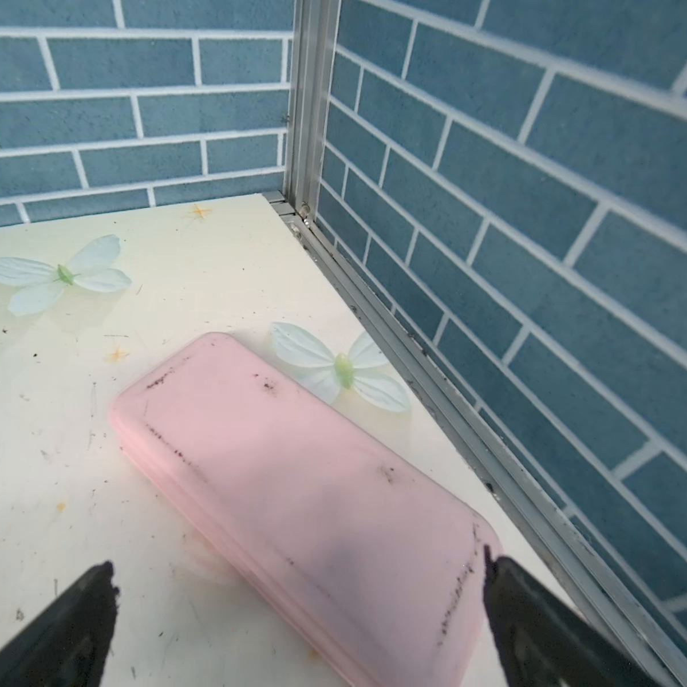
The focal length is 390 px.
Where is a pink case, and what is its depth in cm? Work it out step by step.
Position in the image: (301, 493)
Edge pixels: (248, 581), (383, 444)
Apparent span = sqrt((383 - 248)^2 + (581 - 444)^2) = 192 px
Real span ≈ 8.9 cm
Distance from the camera = focal length * real span / apparent span = 390 * 8.9 / 192 = 18.1 cm
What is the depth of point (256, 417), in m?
0.210
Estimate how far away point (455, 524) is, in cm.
17.8
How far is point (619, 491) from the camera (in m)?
0.231
